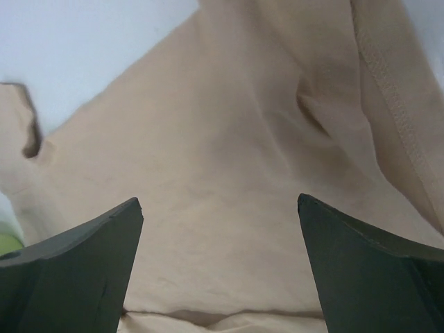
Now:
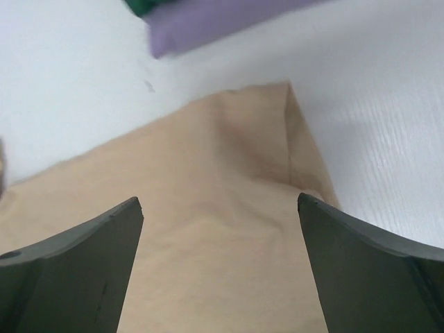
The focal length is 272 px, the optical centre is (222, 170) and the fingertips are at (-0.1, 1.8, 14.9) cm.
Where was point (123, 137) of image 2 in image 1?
[141, 60]
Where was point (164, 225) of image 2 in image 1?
[200, 169]
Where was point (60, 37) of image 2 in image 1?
out of view
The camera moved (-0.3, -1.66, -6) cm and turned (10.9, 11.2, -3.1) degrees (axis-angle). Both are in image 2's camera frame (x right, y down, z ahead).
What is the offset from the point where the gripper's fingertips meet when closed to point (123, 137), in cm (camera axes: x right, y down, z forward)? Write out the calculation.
Match in image 1: (141, 60)
Lens distortion: small
With the camera's turn undone = (141, 60) rotated by (-10.9, -11.2, 3.1) degrees = (91, 105)
Shift in x = 91 - 123 = -32 px
Pixels from centre = 91 - 222 = -131 px
Depth = (focal length · move right - pixels from centre · move ahead) / shift = (272 · (-0.3) - (-131) · (-6)) / (-32) = (-81.6 - 786) / (-32) = -867.6 / (-32) = 27.1 cm
Right of the camera = (x - centre x) · depth / focal length = (123 - 222) · 27.1 / 272 = -9.9 cm
Down from the camera = (y - centre y) · depth / focal length = (137 - 170) · 27.1 / 272 = -3.3 cm
From the fingertips = (right, down, depth) - fingertips = (-9.9, -3.3, 27.1) - (-0.1, 1.8, 14.9) = (-9.8, -5.1, 12.2) cm
Between the fingers? no
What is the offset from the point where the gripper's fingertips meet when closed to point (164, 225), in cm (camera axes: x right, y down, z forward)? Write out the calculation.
Match in image 1: (200, 169)
Lens distortion: small
With the camera's turn undone = (200, 169) rotated by (-10.9, -11.2, 3.1) degrees = (143, 220)
Shift in x = 143 - 164 = -21 px
Pixels from centre = 143 - 222 = -79 px
Depth = (focal length · move right - pixels from centre · move ahead) / shift = (272 · (-0.3) - (-79) · (-6)) / (-21) = (-81.6 - 474) / (-21) = -555.6 / (-21) = 26.5 cm
Right of the camera ≈ -5.8 cm
Down from the camera ≈ 5.4 cm
From the fingertips = (right, down, depth) - fingertips = (-5.8, 5.4, 26.5) - (-0.1, 1.8, 14.9) = (-5.7, 3.6, 11.6) cm
Between the fingers? no
